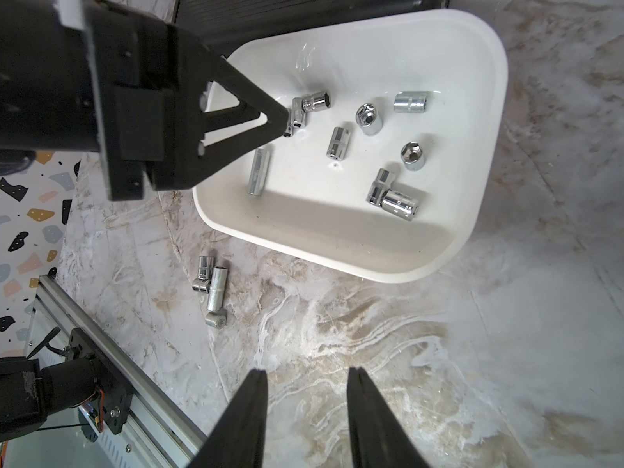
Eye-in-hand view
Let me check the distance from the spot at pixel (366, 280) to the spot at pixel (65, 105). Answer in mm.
219 millimeters

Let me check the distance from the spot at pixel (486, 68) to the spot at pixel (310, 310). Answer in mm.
223 millimeters

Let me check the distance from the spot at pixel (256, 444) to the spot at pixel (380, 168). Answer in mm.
213 millimeters

